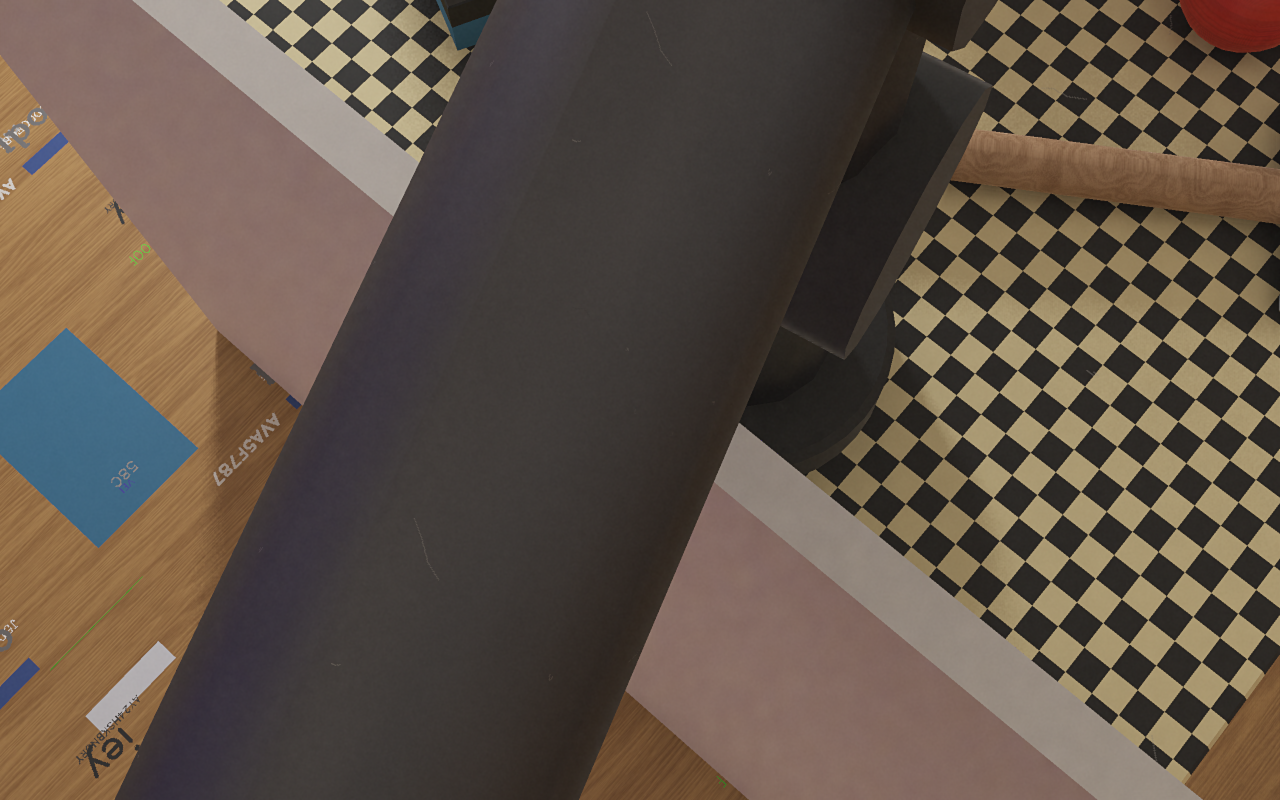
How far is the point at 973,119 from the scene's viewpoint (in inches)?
18.73

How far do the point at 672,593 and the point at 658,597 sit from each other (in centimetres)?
41.1

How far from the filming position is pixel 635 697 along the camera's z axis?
1.229 m

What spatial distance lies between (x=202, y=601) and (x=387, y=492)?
1096mm

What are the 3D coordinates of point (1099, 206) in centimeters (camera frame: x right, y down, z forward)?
(21.8, -9.2, 69.9)

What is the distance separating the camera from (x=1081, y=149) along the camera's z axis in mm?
681

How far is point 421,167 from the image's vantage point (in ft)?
0.906

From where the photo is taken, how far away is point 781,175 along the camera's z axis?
26.7cm

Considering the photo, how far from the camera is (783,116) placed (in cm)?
26.5

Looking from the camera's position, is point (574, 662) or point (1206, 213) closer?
point (574, 662)

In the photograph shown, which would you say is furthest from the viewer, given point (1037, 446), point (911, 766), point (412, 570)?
point (1037, 446)

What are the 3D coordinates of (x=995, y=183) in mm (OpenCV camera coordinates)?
(167, -101, 689)

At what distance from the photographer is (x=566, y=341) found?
0.248 meters

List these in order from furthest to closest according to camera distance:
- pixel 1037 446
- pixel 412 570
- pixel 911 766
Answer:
pixel 1037 446 > pixel 911 766 > pixel 412 570

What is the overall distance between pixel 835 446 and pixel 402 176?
0.237 meters

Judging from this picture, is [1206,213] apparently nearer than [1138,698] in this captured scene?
No

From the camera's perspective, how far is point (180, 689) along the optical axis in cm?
25.6

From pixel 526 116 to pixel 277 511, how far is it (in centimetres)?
8.2

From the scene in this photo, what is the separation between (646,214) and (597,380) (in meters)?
0.030

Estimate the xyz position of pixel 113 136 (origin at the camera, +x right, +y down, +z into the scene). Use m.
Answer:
(-0.296, -0.148, 0.829)

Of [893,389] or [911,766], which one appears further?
[893,389]

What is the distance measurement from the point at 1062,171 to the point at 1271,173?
9.5cm

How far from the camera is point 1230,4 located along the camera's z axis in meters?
0.681
